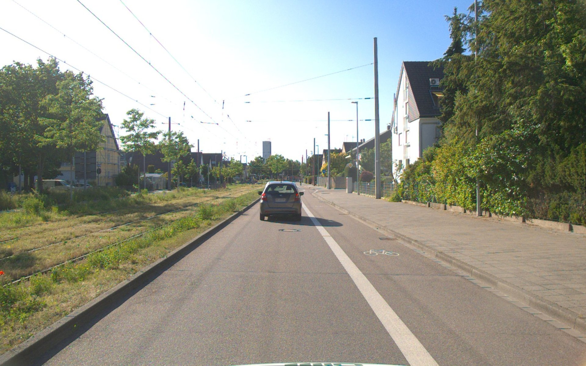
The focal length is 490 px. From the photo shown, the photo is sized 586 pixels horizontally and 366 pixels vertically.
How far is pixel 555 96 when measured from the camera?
12.6 m

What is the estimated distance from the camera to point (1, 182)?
50.3 metres

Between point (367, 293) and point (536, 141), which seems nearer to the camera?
point (367, 293)

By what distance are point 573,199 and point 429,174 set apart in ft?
43.1

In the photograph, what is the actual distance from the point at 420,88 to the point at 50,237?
41364mm

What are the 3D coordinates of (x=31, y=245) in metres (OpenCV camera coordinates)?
(-6.17, 1.43, 11.42)

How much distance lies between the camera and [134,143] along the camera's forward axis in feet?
115

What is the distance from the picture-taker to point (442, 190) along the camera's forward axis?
23887 mm

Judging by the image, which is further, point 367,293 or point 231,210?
point 231,210

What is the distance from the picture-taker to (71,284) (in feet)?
23.1

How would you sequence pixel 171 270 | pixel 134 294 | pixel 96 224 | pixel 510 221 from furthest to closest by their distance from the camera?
pixel 96 224 → pixel 510 221 → pixel 171 270 → pixel 134 294

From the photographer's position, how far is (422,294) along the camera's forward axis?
6.92 metres

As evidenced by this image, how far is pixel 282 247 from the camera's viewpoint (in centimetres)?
1148

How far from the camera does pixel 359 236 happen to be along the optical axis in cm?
1410

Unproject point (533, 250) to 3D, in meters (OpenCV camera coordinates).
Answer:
(4.74, 1.36, 9.93)

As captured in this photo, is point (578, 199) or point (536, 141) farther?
point (536, 141)

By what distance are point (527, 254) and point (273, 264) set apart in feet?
16.2

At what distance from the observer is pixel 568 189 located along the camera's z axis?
1333 cm

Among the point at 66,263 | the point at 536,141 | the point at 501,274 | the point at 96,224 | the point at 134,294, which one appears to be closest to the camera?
the point at 134,294

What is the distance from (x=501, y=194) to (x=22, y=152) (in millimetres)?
32991

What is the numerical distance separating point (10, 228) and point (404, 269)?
13.5 meters

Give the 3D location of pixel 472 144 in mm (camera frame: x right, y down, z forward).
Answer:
(6557, -1284, 18450)

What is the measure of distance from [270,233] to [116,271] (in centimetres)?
731
